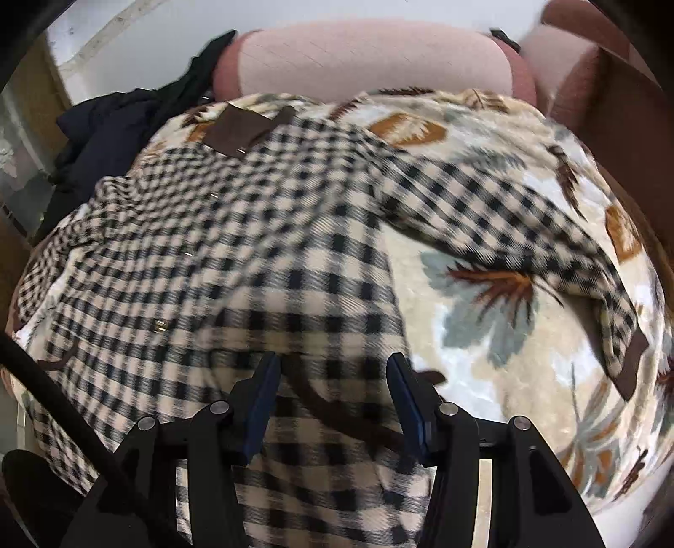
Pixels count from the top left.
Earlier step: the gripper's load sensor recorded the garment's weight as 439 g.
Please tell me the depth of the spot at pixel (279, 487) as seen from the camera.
about 125 millimetres
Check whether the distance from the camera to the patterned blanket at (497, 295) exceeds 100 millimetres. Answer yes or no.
yes
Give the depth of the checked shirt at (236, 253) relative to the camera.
about 215 millimetres
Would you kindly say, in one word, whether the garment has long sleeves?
Yes
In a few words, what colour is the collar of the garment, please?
Dark brown
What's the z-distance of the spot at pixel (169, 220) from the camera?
about 263 millimetres
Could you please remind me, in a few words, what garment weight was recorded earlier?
439 g
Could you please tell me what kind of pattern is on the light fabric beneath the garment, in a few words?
Leaves and flowers
